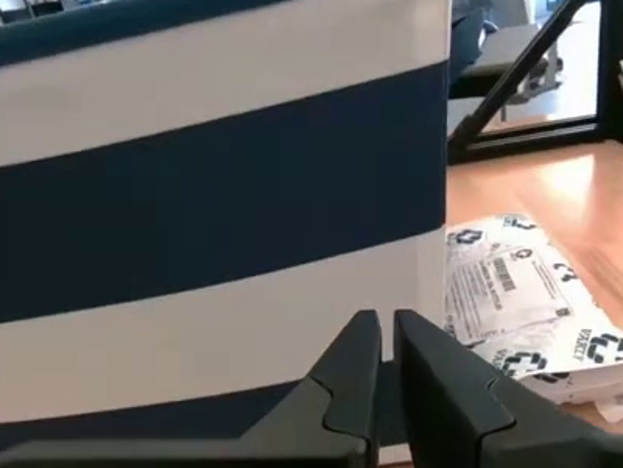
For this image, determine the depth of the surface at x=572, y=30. 0.668 m
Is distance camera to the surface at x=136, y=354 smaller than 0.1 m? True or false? false
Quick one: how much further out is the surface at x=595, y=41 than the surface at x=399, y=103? 0.490 m
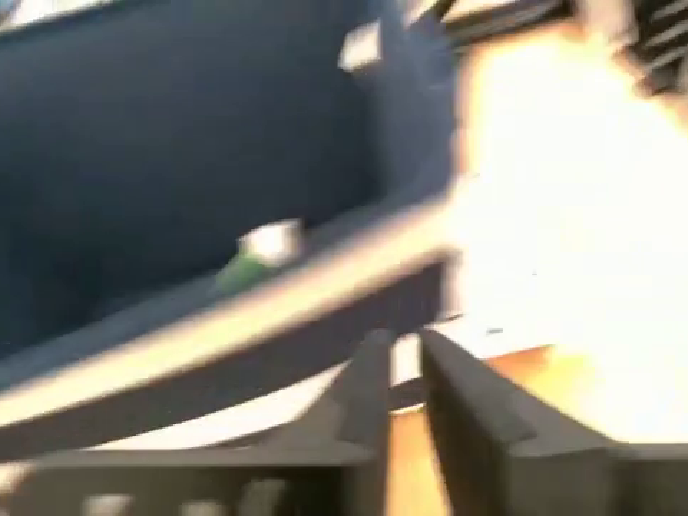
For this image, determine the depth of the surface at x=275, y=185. 0.432 m
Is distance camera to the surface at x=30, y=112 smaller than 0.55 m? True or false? true
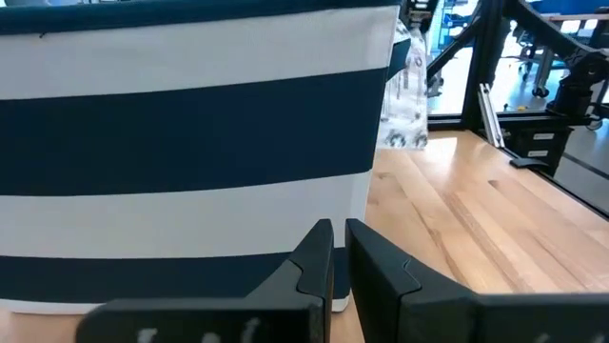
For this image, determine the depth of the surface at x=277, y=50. 0.157 m
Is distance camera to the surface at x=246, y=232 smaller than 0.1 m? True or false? false
